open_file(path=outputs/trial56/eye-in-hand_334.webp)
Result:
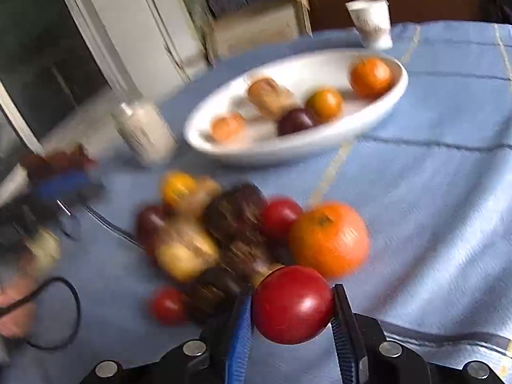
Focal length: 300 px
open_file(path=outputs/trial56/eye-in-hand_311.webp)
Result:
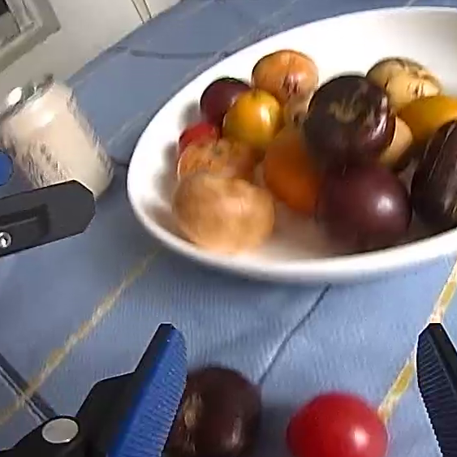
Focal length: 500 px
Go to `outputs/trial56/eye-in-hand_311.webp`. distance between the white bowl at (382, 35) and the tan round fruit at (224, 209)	8 inches
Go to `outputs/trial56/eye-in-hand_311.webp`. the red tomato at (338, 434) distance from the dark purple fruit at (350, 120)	5 inches
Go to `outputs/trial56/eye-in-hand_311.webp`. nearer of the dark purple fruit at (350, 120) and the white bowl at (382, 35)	The dark purple fruit
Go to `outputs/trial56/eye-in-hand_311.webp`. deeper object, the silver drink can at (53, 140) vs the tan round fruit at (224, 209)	The silver drink can
